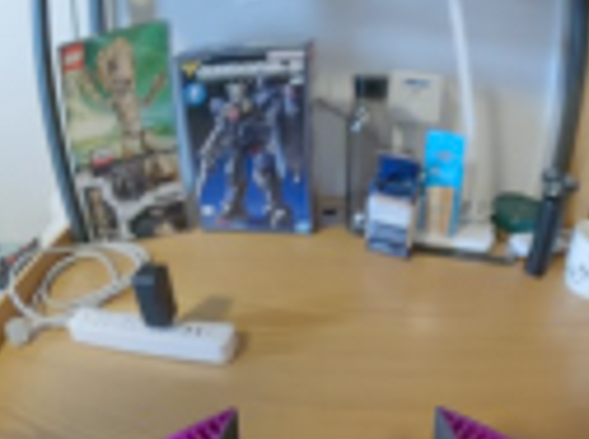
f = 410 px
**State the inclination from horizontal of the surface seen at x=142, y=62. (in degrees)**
84

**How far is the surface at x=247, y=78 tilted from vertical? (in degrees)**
3

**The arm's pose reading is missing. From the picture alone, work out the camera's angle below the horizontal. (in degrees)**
29

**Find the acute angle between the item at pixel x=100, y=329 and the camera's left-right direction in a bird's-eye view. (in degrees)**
9

